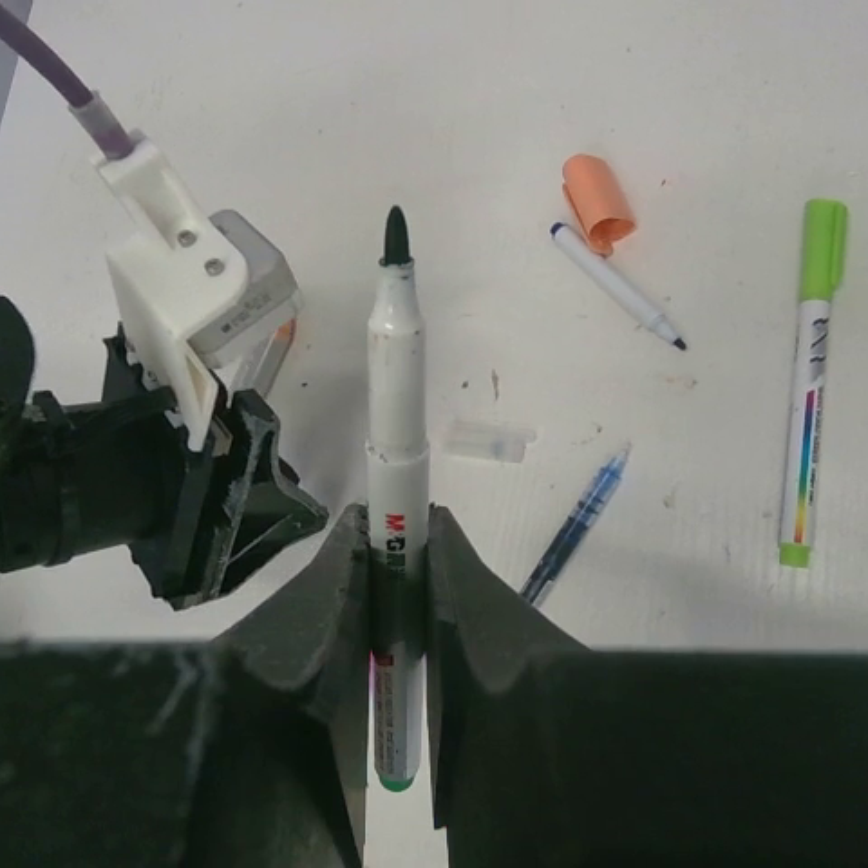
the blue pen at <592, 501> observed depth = 12 in
